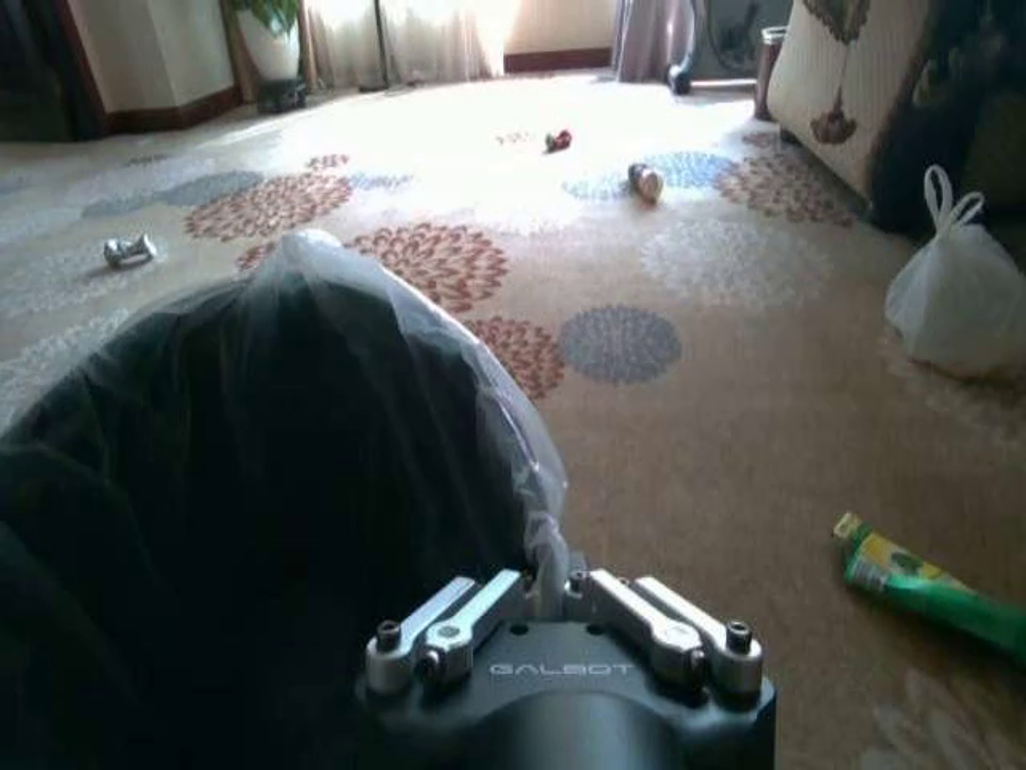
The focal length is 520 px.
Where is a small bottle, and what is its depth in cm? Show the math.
Location: (646, 180)
Edges: (630, 166), (660, 195)
Apparent size = √((660 - 630)² + (195 - 166)²) = 42 px
True size ≈ 13.5 cm
Distance = focal length · true size / apparent size = 520 · 13.5 / 42 = 167.1 cm
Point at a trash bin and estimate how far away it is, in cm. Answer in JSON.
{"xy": [282, 457], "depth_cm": 22.6}
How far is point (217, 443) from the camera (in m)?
0.22
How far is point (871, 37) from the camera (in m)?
1.30
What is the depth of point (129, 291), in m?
1.39
